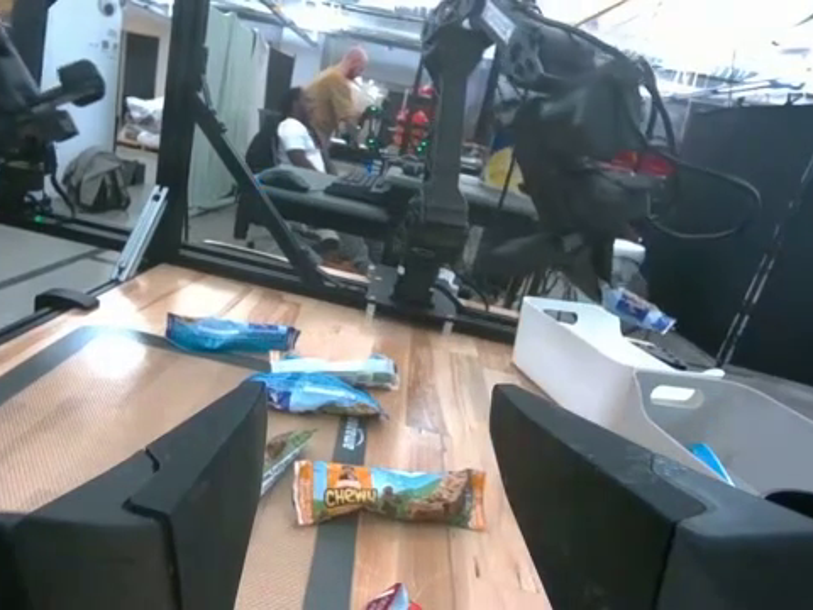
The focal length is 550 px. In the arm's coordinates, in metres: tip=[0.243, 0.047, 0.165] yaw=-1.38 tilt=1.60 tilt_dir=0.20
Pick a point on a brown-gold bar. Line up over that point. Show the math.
Brown-gold bar: pixel (388, 492)
Spot straight below the gripper: below the image
Gap right in the image ≈ 0.067 m
Gap up in the image ≈ 0.201 m
Image right, in the arm's axes = (cos(yaw), sin(yaw)) = (cos(-1.38), sin(-1.38)) = (0.190, -0.982)
Image up, in the arm's axes = (-sin(yaw), cos(yaw)) = (0.982, 0.190)
Move = gap right * image right + gap up * image up = 0.067 * (0.190, -0.982) + 0.201 * (0.982, 0.190) = (0.210, -0.028) m
Target = tip + move = (0.243, 0.047) + (0.210, -0.028) = (0.453, 0.019) m
Length of the move = sqrt(0.210^2 + (-0.028)^2) = 0.212 m
Lined up before the move (within 0.02 m)? 0.212 >= 0.02, so no
